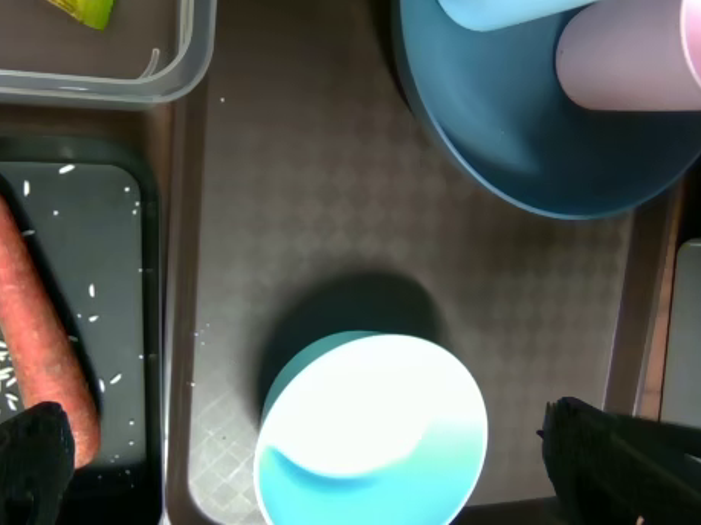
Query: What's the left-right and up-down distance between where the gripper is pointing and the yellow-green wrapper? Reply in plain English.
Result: To center the yellow-green wrapper on the tool axis, the gripper moves 93 mm left and 73 mm up.
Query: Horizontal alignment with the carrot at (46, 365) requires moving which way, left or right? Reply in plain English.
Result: To grasp the carrot, the jaws have to slide left.
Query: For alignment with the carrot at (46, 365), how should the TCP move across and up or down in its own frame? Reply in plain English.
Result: To line the gripper up with the carrot at (46, 365) in its own frame, it should move 112 mm left and 68 mm down.
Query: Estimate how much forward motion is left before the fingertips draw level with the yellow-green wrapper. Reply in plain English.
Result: The fingertips would draw even with the yellow-green wrapper after a forward move of 168 mm.
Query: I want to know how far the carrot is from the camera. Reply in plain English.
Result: The camera's distance to the carrot comes out to 217 mm.
